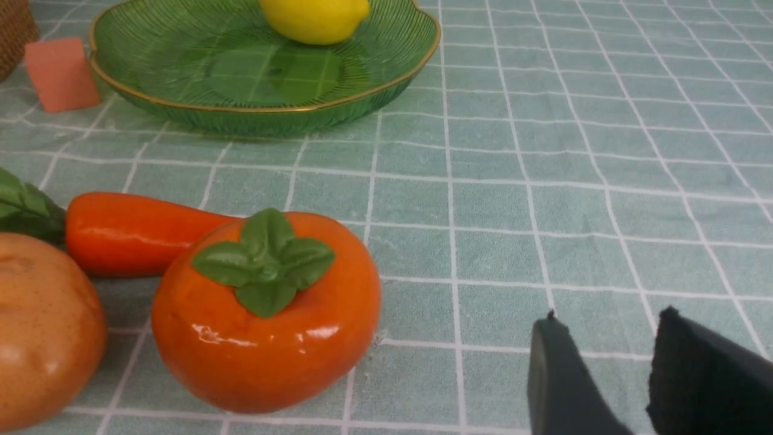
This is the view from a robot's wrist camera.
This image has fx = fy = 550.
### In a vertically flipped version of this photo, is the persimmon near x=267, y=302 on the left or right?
Left

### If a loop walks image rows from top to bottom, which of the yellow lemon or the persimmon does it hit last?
The persimmon

